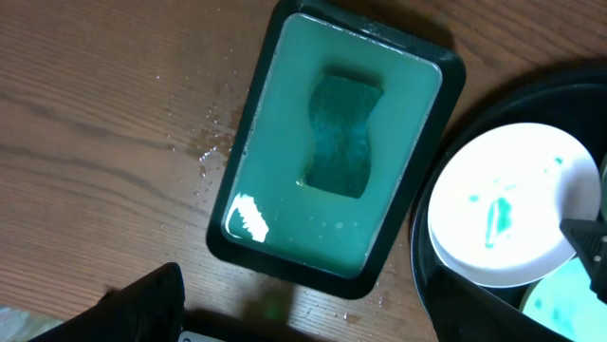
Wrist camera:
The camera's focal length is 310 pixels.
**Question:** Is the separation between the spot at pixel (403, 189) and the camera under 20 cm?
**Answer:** no

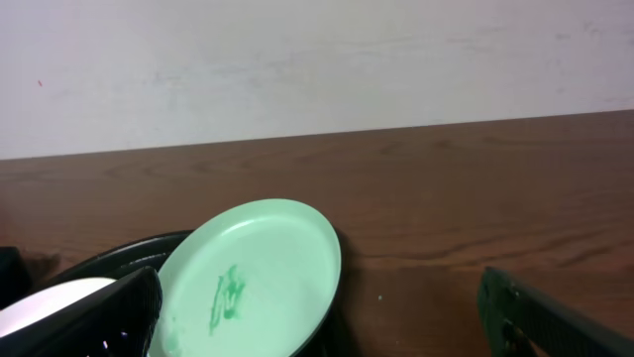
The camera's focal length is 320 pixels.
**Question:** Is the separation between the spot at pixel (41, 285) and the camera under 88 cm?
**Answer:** yes

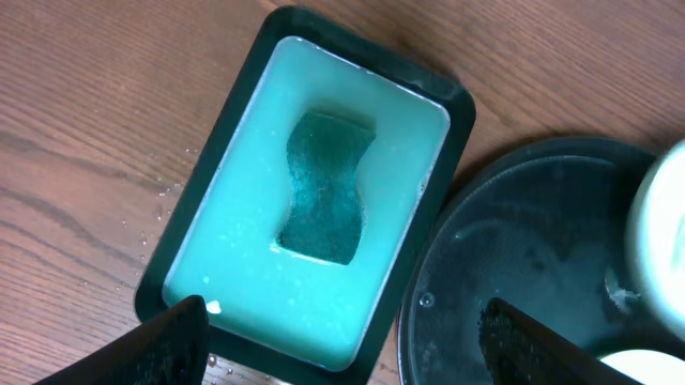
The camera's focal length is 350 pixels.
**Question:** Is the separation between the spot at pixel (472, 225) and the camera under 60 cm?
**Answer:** yes

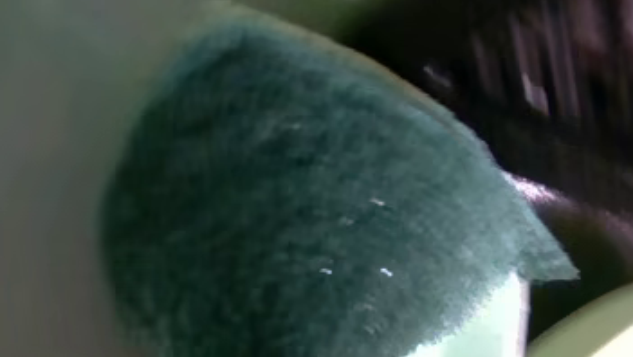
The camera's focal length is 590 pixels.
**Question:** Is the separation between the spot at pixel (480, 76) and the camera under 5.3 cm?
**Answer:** no

